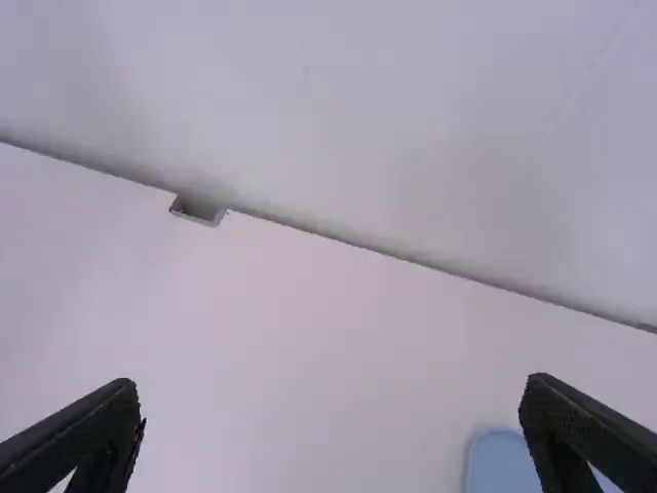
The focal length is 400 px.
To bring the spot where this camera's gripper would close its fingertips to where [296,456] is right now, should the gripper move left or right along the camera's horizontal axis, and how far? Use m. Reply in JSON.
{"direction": "left", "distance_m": 0.031}

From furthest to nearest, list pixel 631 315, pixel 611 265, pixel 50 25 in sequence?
pixel 631 315 > pixel 611 265 > pixel 50 25

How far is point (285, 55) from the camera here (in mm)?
339

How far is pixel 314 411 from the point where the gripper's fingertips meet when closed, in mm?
312

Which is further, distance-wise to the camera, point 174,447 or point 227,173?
point 227,173

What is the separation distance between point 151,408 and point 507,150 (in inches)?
15.61

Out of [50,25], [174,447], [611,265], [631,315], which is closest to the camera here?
[174,447]

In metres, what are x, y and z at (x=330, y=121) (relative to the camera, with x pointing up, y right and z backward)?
(0.122, 0.000, -0.381)

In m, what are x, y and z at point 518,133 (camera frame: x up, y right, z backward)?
(0.099, 0.159, -0.336)

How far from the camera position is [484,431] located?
0.383 metres

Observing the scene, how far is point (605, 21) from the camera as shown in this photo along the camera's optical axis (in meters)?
0.257

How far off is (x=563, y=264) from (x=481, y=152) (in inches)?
7.23

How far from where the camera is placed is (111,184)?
500 mm

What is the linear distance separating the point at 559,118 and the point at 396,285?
23.5 cm

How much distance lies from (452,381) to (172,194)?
392 millimetres

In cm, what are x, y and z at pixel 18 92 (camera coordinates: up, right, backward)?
(18.5, -36.4, -46.7)

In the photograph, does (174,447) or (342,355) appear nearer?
(174,447)

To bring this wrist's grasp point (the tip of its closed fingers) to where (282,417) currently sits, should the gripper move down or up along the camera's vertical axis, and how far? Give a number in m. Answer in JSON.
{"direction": "down", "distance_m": 0.121}

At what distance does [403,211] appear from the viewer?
0.449m

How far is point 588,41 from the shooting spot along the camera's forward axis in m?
0.268

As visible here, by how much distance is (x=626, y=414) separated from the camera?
0.416 m

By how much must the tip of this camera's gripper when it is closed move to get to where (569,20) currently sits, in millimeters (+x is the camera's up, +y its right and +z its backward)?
(187, 157, -167)

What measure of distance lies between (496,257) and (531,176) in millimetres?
127

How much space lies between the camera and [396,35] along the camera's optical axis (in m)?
0.300

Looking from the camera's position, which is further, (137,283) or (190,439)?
(137,283)

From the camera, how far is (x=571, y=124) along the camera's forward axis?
318 millimetres

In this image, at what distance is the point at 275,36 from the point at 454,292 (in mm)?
328
